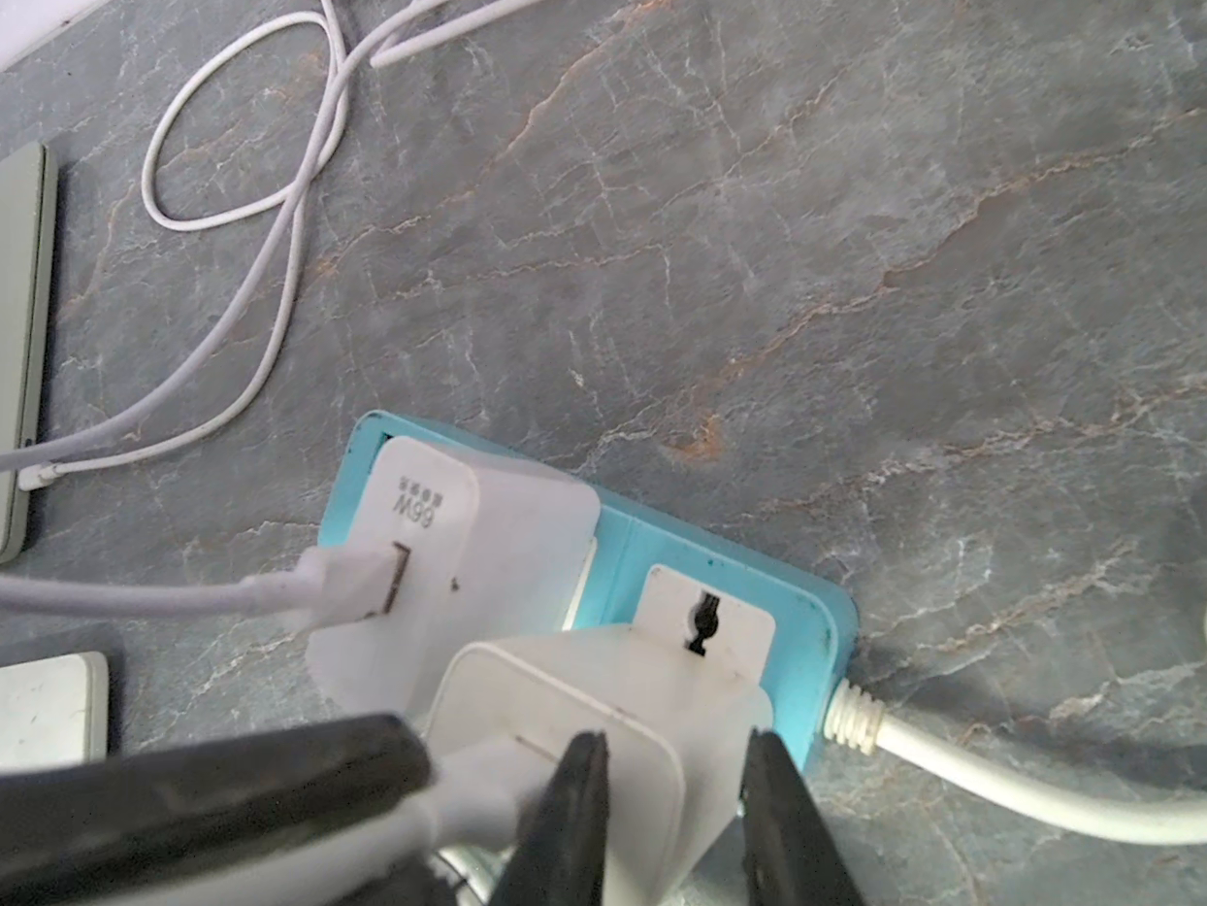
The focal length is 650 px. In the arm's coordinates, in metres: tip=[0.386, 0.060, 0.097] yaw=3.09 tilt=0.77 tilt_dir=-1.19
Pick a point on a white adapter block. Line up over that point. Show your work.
White adapter block: pixel (492, 520)
Spot straight below the gripper: (670, 779)
Offset right in the image ≈ -0.044 m
Offset up in the image ≈ 0.037 m
Image right, in the arm's axes = (cos(yaw), sin(yaw)) = (cos(3.09), sin(3.09)) = (-0.999, 0.052)
Image up, in the arm's axes = (-sin(yaw), cos(yaw)) = (-0.052, -0.999)
Move = offset right × image right + offset up × image up = -0.044 × (-0.999, 0.052) + 0.037 × (-0.052, -0.999) = (0.042, -0.039) m
Goal = tip + move = (0.386, 0.060) + (0.042, -0.039) = (0.428, 0.021) m
Length of the move = √(0.042² + (-0.039)²) = 0.057 m
Lined up to begin with (within 0.02 m)? 0.057 ≥ 0.02, so no
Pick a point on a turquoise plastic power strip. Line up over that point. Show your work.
Turquoise plastic power strip: pixel (640, 535)
Spot straight below the gripper: (670, 779)
Offset right in the image ≈ -0.028 m
Offset up in the image ≈ 0.035 m
Image right, in the arm's axes = (cos(yaw), sin(yaw)) = (cos(3.09), sin(3.09)) = (-0.999, 0.052)
Image up, in the arm's axes = (-sin(yaw), cos(yaw)) = (-0.052, -0.999)
Move = offset right × image right + offset up × image up = -0.028 × (-0.999, 0.052) + 0.035 × (-0.052, -0.999) = (0.026, -0.036) m
Goal = tip + move = (0.386, 0.060) + (0.026, -0.036) = (0.412, 0.024) m
Length of the move = √(0.026² + (-0.036)²) = 0.044 m
Lined up to begin with (within 0.02 m)? 0.044 ≥ 0.02, so no
